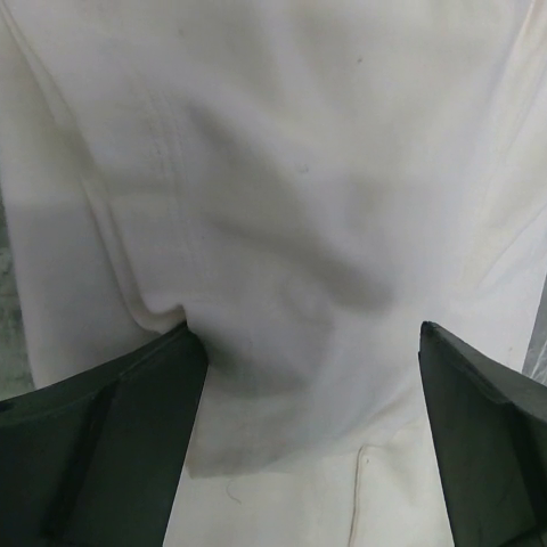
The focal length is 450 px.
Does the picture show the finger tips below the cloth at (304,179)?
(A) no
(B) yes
B
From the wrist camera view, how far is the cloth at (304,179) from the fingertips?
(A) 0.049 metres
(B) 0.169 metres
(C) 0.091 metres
A
